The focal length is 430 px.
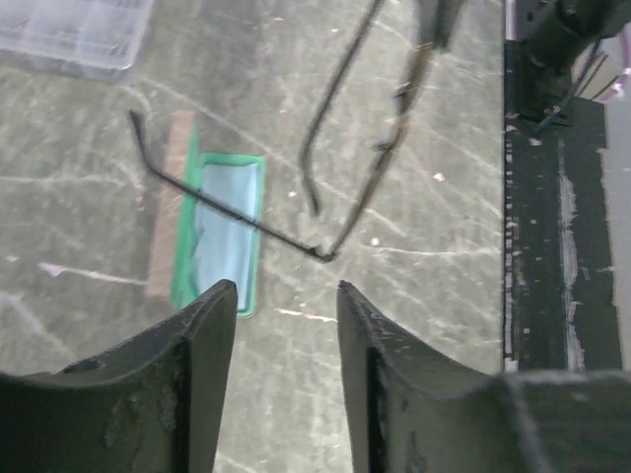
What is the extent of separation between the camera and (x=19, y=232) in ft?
1.22

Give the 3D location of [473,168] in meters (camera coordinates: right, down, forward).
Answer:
(0.173, -0.074, 0.470)

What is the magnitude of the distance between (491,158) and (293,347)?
0.30 meters

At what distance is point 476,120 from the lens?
0.49 metres

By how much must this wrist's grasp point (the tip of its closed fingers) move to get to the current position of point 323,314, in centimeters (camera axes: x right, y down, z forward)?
(1.8, 5.4, 24.3)

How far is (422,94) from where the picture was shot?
0.49 meters

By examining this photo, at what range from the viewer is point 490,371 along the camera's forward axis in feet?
1.30

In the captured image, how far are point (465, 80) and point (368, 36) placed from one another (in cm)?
12.8

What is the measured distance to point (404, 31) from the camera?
1.719ft

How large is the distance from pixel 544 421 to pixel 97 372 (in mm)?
66

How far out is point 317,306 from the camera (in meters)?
0.39

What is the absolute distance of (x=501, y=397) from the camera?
0.04m

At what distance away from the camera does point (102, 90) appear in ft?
1.42

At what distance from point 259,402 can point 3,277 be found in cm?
24.8

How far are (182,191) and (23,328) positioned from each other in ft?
0.61

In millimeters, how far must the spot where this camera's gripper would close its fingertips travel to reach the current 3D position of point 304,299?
248

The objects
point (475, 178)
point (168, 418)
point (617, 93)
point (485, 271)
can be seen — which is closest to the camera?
point (168, 418)

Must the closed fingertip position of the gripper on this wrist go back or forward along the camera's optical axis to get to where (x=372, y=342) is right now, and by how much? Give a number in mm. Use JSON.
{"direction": "back", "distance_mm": 59}

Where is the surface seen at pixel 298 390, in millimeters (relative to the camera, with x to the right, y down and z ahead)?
(-15, 133, 366)

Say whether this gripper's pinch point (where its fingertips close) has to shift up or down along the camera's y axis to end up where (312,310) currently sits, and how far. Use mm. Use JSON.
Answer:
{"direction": "down", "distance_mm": 50}

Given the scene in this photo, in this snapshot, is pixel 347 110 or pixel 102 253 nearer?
pixel 102 253

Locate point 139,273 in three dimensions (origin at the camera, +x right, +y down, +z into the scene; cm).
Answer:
(-15.8, 3.3, 37.8)

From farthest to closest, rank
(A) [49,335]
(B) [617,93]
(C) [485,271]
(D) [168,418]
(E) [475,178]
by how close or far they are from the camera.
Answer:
(B) [617,93], (E) [475,178], (C) [485,271], (A) [49,335], (D) [168,418]

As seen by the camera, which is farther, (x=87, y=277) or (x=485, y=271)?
(x=485, y=271)

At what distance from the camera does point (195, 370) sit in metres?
0.09

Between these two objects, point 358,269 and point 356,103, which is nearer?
point 358,269

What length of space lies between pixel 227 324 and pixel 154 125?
360mm
